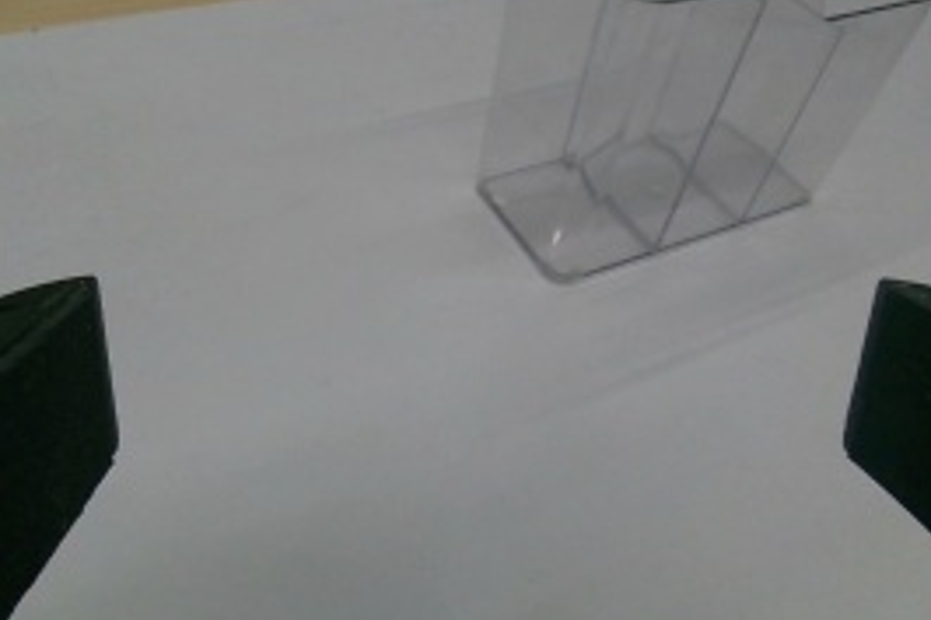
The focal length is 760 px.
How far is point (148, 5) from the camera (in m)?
0.393
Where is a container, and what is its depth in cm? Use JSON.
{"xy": [694, 89], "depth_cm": 21.5}
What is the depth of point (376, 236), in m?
0.269
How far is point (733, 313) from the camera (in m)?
0.258
